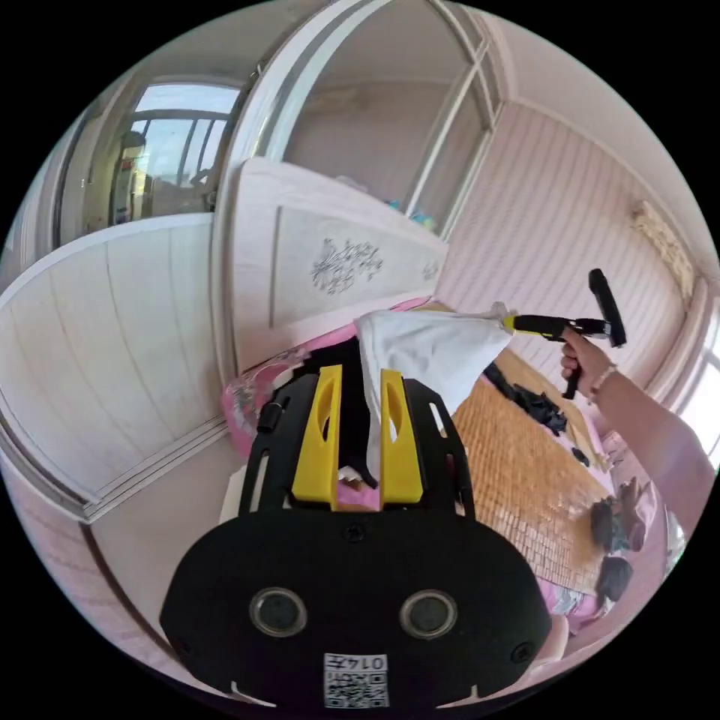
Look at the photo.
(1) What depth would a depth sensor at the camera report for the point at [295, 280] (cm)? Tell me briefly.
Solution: The point at [295, 280] lies at roughly 49.3 cm from the camera.
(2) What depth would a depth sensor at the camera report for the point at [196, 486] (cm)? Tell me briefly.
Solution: The point at [196, 486] lies at roughly 56.4 cm from the camera.
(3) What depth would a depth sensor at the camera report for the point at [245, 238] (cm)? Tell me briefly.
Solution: The point at [245, 238] lies at roughly 33.3 cm from the camera.
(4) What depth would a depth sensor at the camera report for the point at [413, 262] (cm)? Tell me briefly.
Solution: The point at [413, 262] lies at roughly 109.1 cm from the camera.
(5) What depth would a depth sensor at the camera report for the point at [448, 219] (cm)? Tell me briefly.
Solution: The point at [448, 219] lies at roughly 150.0 cm from the camera.
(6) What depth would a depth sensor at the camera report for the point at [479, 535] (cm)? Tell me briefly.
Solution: The point at [479, 535] lies at roughly 4.3 cm from the camera.
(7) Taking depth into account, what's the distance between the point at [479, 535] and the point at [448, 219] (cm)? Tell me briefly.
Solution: Between the point at [479, 535] and the point at [448, 219], the distance is 211.0 cm.
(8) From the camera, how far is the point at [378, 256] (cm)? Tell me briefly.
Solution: Relative to the camera, the point at [378, 256] sits at a depth of 75.7 cm.
